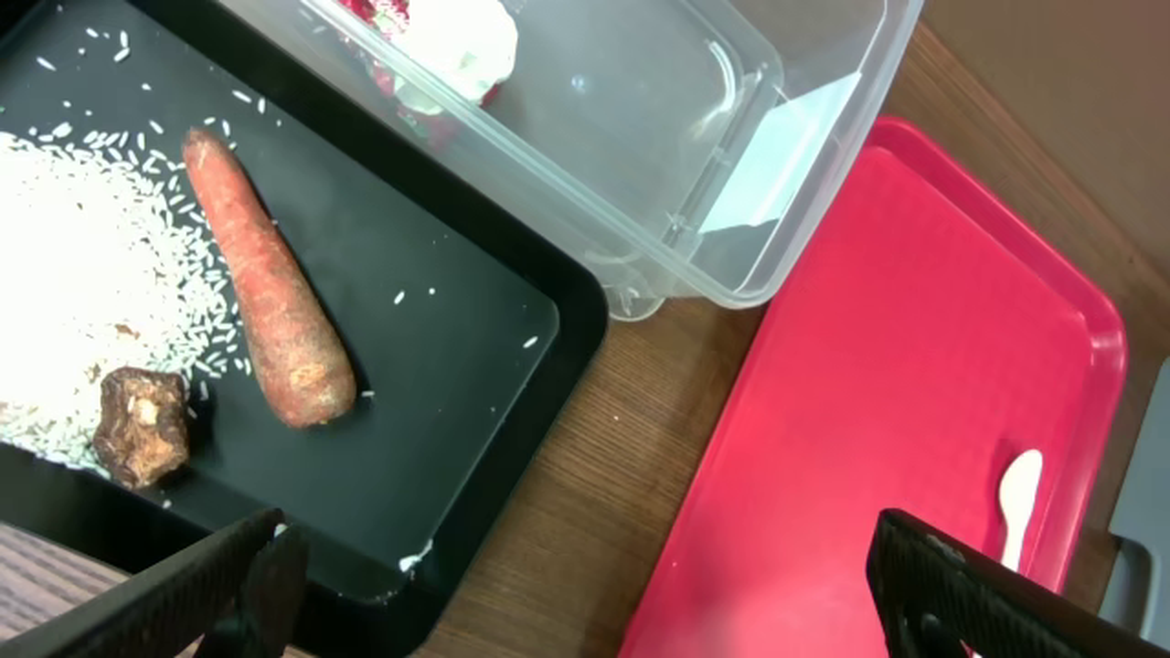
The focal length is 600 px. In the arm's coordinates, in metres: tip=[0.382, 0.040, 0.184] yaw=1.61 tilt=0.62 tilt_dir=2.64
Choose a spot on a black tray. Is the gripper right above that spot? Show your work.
Black tray: pixel (392, 481)
Where the gripper would land: (439, 426)
Error right in the image ≈ -0.021 m
Error up in the image ≈ -0.024 m
Image right, in the arm's axes = (cos(yaw), sin(yaw)) = (cos(1.61), sin(1.61)) = (-0.039, 0.999)
Image up, in the arm's axes = (-sin(yaw), cos(yaw)) = (-0.999, -0.039)
Move = error right × image right + error up × image up = -0.021 × (-0.039, 0.999) + (-0.024) × (-0.999, -0.039) = (0.025, -0.020) m
Target = tip + move = (0.382, 0.040) + (0.025, -0.020) = (0.407, 0.020) m
Distance to move = √(0.025² + (-0.020)²) = 0.032 m
Lined up (within 0.02 m)? 0.032 ≥ 0.02, so no
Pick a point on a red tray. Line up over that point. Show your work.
Red tray: pixel (936, 359)
Where the gripper would land: (439, 426)
Error right in the image ≈ 0.321 m
Error up in the image ≈ 0.035 m
Image right, in the arm's axes = (cos(yaw), sin(yaw)) = (cos(1.61), sin(1.61)) = (-0.039, 0.999)
Image up, in the arm's axes = (-sin(yaw), cos(yaw)) = (-0.999, -0.039)
Move = error right × image right + error up × image up = 0.321 × (-0.039, 0.999) + 0.035 × (-0.999, -0.039) = (-0.047, 0.319) m
Target = tip + move = (0.382, 0.040) + (-0.047, 0.319) = (0.335, 0.359) m
Distance to move = √((-0.047)² + 0.319²) = 0.322 m
Lined up before moving (within 0.02 m)? 0.322 ≥ 0.02, so no
